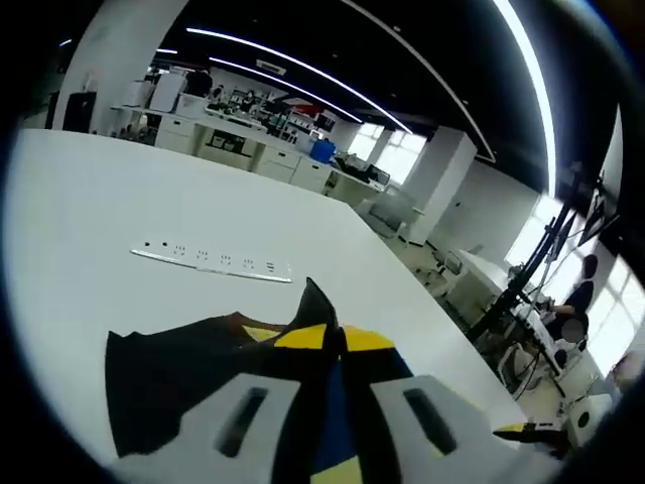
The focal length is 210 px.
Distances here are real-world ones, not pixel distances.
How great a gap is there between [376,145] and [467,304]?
201.01 inches

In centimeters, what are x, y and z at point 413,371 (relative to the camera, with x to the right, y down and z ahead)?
(13.9, 23.0, 29.0)

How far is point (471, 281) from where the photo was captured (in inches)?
87.50

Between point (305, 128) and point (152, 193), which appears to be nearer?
point (152, 193)

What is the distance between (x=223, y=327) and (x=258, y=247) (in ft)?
0.682

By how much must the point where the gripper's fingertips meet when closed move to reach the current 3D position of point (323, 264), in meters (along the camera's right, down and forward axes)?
(-0.018, 0.011, 0.345)

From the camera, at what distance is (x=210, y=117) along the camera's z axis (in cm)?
195.8

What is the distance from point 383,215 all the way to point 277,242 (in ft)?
7.849

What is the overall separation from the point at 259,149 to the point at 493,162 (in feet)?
16.430

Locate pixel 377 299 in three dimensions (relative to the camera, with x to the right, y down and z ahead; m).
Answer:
(0.099, 0.138, 0.445)

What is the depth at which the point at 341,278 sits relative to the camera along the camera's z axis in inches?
17.83

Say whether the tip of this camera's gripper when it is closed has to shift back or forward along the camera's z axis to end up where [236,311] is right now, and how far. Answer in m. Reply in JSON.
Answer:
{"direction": "forward", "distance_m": 0.130}

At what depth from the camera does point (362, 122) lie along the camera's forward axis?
5993 mm

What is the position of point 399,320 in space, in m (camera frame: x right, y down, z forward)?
(0.143, 0.177, 0.412)

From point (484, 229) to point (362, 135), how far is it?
4.395 m

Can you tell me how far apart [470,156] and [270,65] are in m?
5.655

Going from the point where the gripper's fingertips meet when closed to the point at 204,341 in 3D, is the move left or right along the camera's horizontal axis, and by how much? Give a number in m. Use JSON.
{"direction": "left", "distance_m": 0.142}

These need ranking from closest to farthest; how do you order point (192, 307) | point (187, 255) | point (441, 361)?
1. point (192, 307)
2. point (187, 255)
3. point (441, 361)

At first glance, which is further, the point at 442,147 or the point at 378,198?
the point at 442,147

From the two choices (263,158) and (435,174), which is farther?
(435,174)

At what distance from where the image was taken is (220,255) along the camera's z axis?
0.327 metres

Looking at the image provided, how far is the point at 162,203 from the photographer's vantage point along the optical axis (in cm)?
35.0

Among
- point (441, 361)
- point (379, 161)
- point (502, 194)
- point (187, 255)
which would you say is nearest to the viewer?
point (187, 255)

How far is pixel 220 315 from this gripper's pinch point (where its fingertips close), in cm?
18.7

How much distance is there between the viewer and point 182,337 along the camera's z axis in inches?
6.85

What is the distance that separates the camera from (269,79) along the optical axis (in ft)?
16.048

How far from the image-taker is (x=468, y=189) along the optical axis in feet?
14.071
